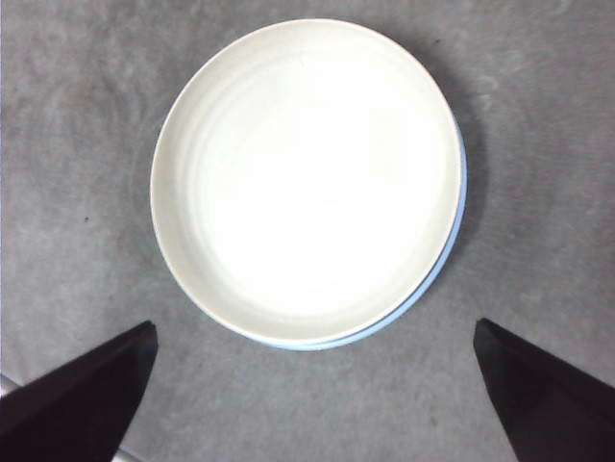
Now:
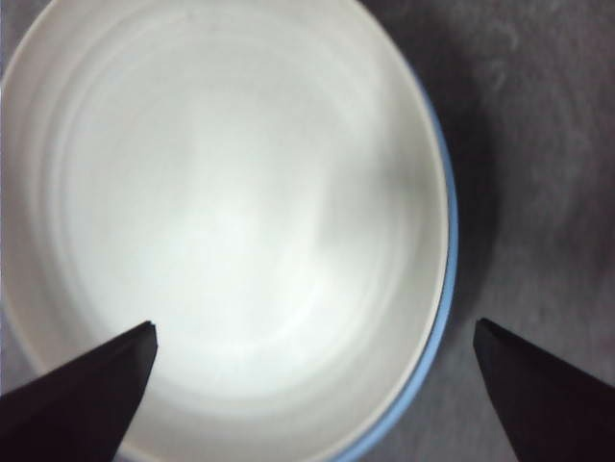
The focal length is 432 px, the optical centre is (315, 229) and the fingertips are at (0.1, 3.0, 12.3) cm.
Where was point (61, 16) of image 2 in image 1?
[226, 58]
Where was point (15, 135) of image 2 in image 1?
[177, 129]
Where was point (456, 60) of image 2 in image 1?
[462, 94]
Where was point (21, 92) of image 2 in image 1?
[188, 102]
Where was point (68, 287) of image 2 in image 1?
[194, 231]
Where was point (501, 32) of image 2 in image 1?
[487, 80]
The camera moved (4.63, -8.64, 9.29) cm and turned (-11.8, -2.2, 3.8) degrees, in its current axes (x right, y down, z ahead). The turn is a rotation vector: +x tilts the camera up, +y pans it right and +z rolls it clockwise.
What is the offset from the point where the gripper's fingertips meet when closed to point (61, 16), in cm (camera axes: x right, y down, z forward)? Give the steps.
Same point in image 1: (226, 58)
Lens distortion: small
With the camera's turn undone = (226, 58) rotated by (11.8, 2.2, -3.8) degrees = (219, -47)
Parallax in x = 219 − 61 = 158 px
Pixels from centre = 219 − 315 = -96 px
Depth = (focal length × move right − pixels from centre × move ahead) ÷ parallax = (432 × 4.63 − (-96) × 9.29) ÷ 158 = (2000.16 − (-891.84)) ÷ 158 = 2892 ÷ 158 = 18.3 cm
Right of the camera = (x − centre x) × depth ÷ focal length = (61 − 315) × 18.3 ÷ 432 = -10.8 cm
Down from the camera = (y − centre y) × depth ÷ focal length = (16 − 229) × 18.3 ÷ 432 = -9.0 cm
Offset = (right, down, depth) − fingertips = (-10.8, -9.0, 18.3) − (0.1, 3.0, 12.3) = (-10.9, -12.0, 6.0) cm
Between the fingers? no
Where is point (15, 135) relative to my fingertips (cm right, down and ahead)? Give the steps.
Same point in image 1: (177, 129)
Lens distortion: small
With the camera's turn undone = (177, 129) rotated by (11.8, 2.2, -3.8) degrees = (176, 41)
Parallax in x = 176 − 15 = 161 px
Pixels from centre = 176 − 315 = -139 px
Depth = (focal length × move right − pixels from centre × move ahead) ÷ parallax = (432 × 4.63 − (-139) × 9.29) ÷ 161 = (2000.16 − (-1291.31)) ÷ 161 = 3291.47 ÷ 161 = 20.4 cm
Right of the camera = (x − centre x) × depth ÷ focal length = (15 − 315) × 20.4 ÷ 432 = -14.2 cm
Down from the camera = (y − centre y) × depth ÷ focal length = (135 − 229) × 20.4 ÷ 432 = -4.4 cm
Offset = (right, down, depth) − fingertips = (-14.2, -4.4, 20.4) − (0.1, 3.0, 12.3) = (-14.3, -7.4, 8.1) cm
Between the fingers? no
